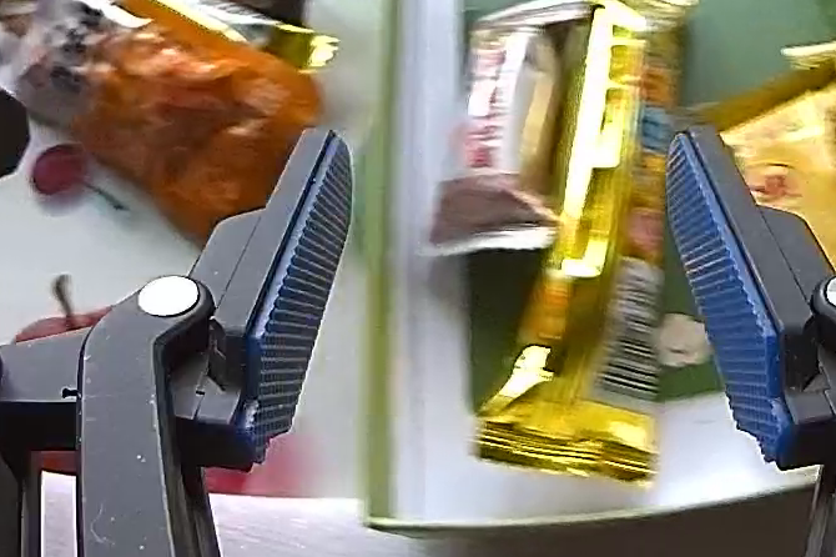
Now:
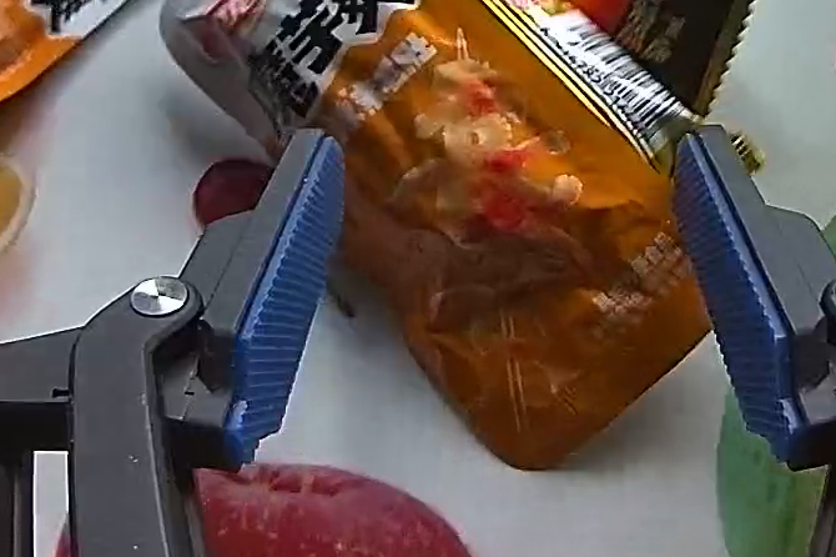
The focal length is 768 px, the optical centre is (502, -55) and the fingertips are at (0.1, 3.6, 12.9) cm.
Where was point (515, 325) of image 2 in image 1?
[204, 163]
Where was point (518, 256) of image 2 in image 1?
[191, 120]
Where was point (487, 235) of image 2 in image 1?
[170, 113]
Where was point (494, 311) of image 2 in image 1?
[191, 160]
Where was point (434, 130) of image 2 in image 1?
[136, 68]
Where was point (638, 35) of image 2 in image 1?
out of view
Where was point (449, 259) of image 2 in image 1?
[157, 136]
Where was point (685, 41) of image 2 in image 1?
out of view
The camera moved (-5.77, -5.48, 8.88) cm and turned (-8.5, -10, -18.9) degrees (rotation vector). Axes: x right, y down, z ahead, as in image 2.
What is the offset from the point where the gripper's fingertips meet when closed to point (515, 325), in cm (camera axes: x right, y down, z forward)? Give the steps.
Same point in image 1: (204, 163)
Lens distortion: large, but it has little effect on this depth
With the camera's turn undone = (204, 163) rotated by (8.5, 10, 18.9) degrees = (321, -41)
Shift in y = -41 − 325 = -366 px
Pixels from centre = -41 − (-55) = 14 px
Depth = (focal length × move down − pixels from centre × move ahead) ÷ shift = (768 × (-5.48) − 14 × 8.88) ÷ (-366) = (-4208.64 − 124.32) ÷ (-366) = -4332.96 ÷ (-366) = 11.8 cm
Right of the camera ≈ 0.2 cm
Down from the camera ≈ 6.4 cm
From the fingertips = (right, down, depth) − fingertips = (0.2, 6.4, 11.8) − (0.1, 3.6, 12.9) = (0.1, 2.8, -1.1) cm
Would closing now pinch that exact spot? no
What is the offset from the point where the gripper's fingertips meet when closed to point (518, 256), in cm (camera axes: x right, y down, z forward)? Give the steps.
Same point in image 1: (191, 120)
Lens distortion: large, but it has little effect on this depth
With the camera's turn undone = (191, 120) rotated by (8.5, 10, 18.9) degrees = (321, -82)
Shift in y = -82 − 256 = -338 px
Pixels from centre = -82 − (-55) = -27 px
Depth = (focal length × move down − pixels from centre × move ahead) ÷ shift = (768 × (-5.48) − (-27) × 8.88) ÷ (-338) = (-4208.64 − (-239.76)) ÷ (-338) = -3968.88 ÷ (-338) = 11.7 cm
Right of the camera ≈ 0.3 cm
Down from the camera ≈ 5.0 cm
From the fingertips = (right, down, depth) − fingertips = (0.3, 5.0, 11.7) − (0.1, 3.6, 12.9) = (0.2, 1.4, -1.2) cm
Would closing now pinch that exact spot? maybe
